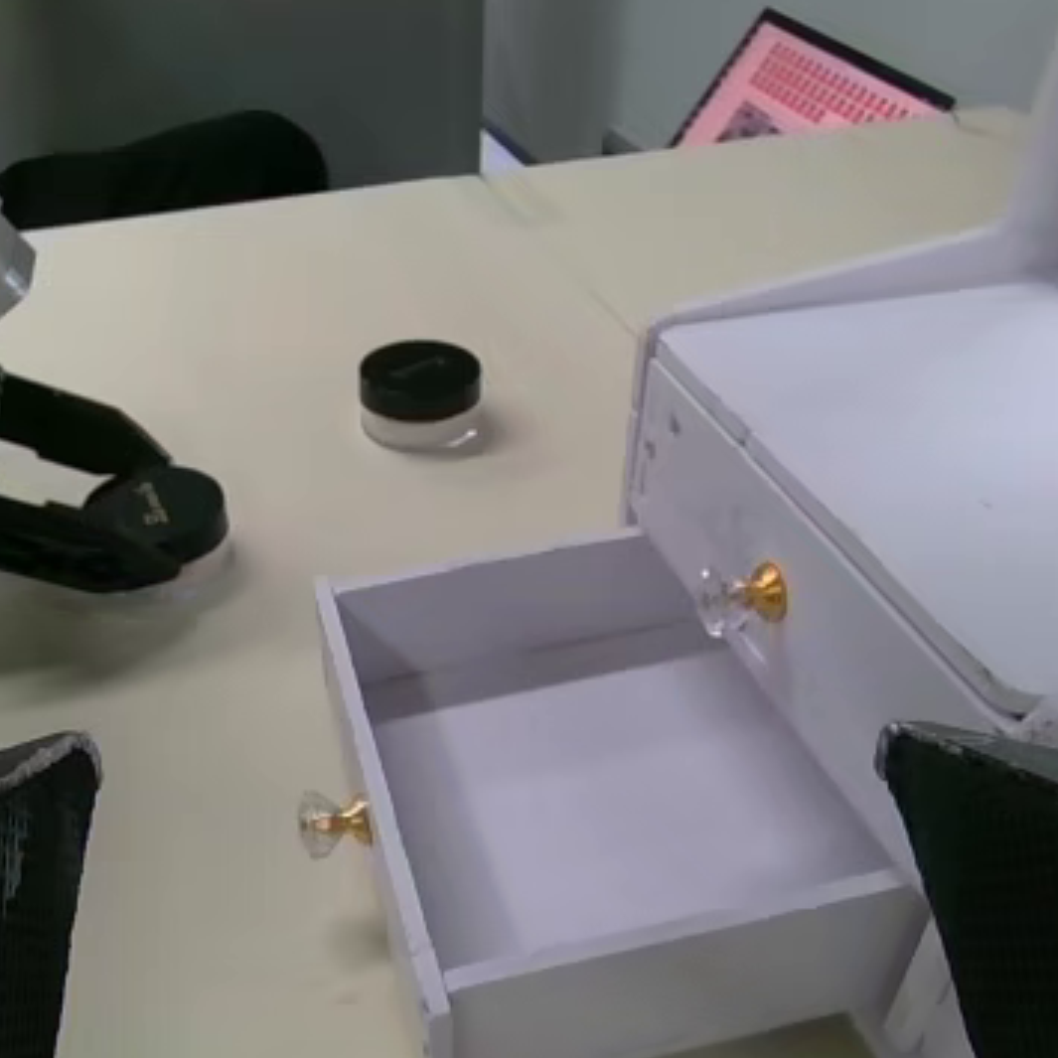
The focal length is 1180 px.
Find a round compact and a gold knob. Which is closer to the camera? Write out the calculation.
Round compact: at (418, 385), depth ≈ 50.8 cm
Gold knob: at (323, 821), depth ≈ 30.6 cm
Compare the depths: 30.6 < 50.8
Closer to the camera: gold knob
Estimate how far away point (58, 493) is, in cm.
49.4
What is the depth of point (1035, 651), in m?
0.22
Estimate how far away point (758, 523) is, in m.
0.28
